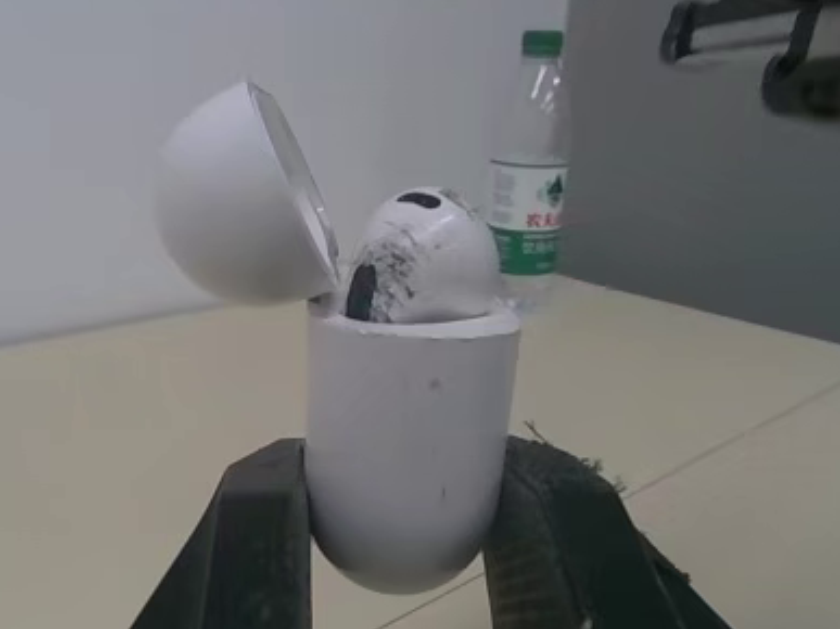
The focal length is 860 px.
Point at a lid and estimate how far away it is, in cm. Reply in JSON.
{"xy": [244, 220], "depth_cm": 7.7}
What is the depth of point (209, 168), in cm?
7.6
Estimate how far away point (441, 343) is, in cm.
7.7
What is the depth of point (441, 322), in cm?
8.1
